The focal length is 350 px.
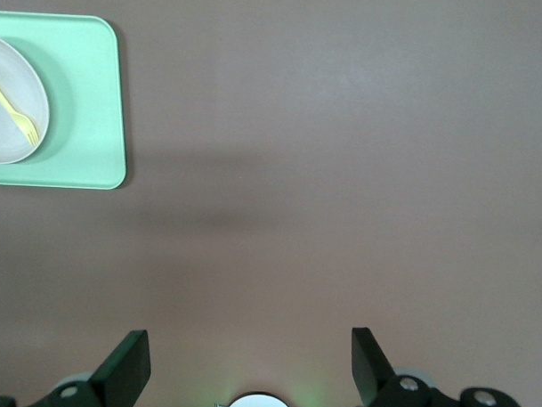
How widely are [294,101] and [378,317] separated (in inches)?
16.72

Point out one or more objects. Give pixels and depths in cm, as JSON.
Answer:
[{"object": "plate", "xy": [9, 136], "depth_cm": 57.5}, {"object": "tray", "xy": [85, 109], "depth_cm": 55.9}]

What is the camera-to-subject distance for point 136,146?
1.887ft

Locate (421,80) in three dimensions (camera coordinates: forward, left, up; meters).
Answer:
(0.530, -0.232, 0.190)

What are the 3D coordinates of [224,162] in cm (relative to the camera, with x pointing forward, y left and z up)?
(57.7, 7.7, 6.8)

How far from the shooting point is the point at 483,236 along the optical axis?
59.3cm

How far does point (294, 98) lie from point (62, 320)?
2.008 ft

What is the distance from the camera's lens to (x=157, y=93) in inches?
21.68

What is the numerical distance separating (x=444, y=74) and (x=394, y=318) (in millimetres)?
434

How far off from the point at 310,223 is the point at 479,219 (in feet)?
0.955

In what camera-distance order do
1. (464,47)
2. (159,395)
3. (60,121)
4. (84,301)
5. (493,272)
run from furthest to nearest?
(159,395) > (84,301) > (493,272) > (60,121) > (464,47)

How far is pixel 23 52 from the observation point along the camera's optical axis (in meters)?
0.539

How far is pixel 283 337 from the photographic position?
665mm

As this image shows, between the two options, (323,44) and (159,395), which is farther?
(159,395)

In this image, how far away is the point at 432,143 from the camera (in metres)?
0.555

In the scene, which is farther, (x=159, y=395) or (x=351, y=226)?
(x=159, y=395)

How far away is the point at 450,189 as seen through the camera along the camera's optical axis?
1.881ft

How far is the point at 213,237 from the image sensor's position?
2.015 feet
